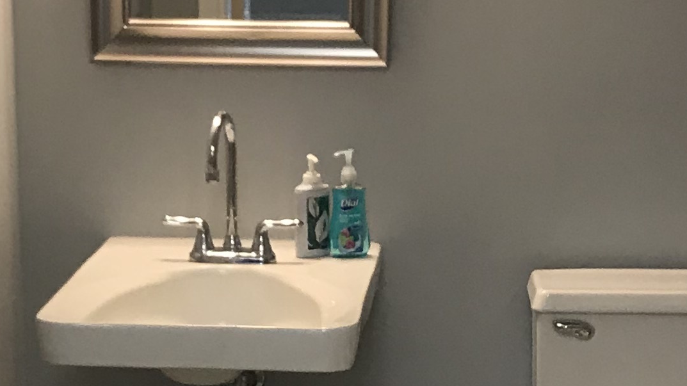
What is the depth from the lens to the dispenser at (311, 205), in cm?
362.9
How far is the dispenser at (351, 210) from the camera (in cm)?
362.5
